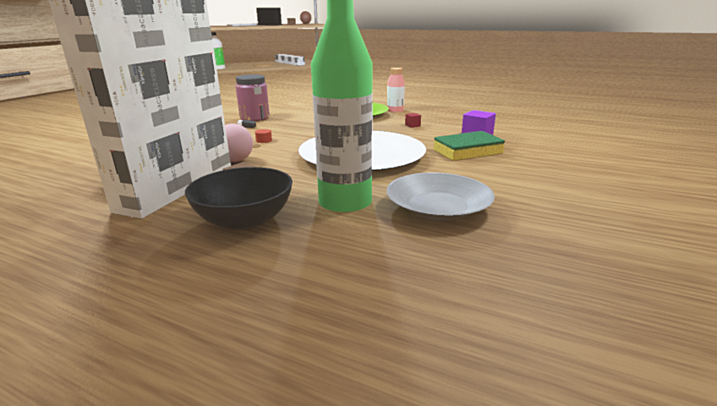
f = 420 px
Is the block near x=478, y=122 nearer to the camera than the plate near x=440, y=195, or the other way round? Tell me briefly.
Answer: the plate
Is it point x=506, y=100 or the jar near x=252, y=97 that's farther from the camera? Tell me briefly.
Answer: Point x=506, y=100 is further away.
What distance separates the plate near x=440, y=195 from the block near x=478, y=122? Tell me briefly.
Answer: Looks like 31 cm.
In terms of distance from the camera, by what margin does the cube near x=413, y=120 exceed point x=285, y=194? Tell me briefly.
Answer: 44 cm, approximately.
